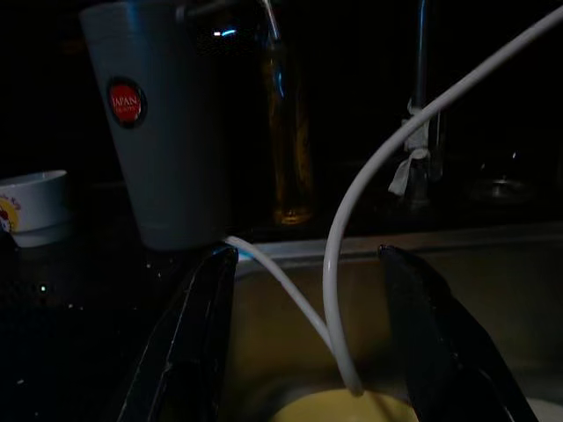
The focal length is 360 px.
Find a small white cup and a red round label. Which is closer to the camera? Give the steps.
Small white cup: at (36, 214), depth ~ 42.3 cm
Red round label: at (126, 100), depth ~ 33.6 cm
Compare the depths: 33.6 < 42.3
Closer to the camera: red round label
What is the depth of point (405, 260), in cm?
9.5
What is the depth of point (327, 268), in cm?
25.7
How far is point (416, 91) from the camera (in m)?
0.40
